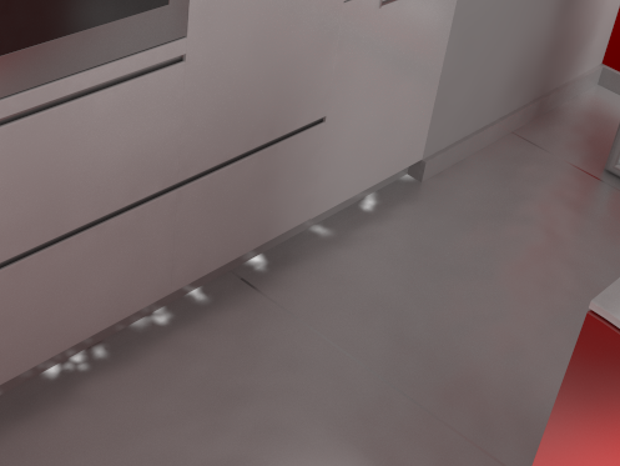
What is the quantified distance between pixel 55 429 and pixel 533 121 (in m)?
2.45

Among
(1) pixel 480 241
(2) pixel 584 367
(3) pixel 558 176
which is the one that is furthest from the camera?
(3) pixel 558 176

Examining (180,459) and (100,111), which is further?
(180,459)

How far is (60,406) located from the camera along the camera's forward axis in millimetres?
2955

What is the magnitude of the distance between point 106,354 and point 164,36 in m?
0.95

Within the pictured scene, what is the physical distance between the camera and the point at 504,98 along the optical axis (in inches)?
168

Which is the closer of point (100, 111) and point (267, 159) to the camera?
point (100, 111)

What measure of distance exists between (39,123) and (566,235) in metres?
2.06

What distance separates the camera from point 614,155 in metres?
4.20

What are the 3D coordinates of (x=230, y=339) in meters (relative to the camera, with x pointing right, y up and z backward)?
(-0.23, -0.31, -3.24)

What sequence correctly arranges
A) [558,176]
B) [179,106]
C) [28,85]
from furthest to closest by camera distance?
[558,176]
[179,106]
[28,85]

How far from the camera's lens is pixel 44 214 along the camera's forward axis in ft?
8.77

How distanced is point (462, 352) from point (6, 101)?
1569 millimetres

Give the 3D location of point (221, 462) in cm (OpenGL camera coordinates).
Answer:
(-23, -59, -286)

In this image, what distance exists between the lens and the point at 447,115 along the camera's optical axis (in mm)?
3970

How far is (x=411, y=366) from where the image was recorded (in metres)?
3.24

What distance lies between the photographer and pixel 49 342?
2.92 m

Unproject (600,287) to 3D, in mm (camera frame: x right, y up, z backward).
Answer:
(974, -184, -3663)

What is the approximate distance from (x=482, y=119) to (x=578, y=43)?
66 cm

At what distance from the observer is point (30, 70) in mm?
2423

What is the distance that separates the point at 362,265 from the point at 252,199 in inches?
19.5

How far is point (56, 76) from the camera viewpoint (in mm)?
2488

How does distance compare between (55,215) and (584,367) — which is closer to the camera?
(584,367)
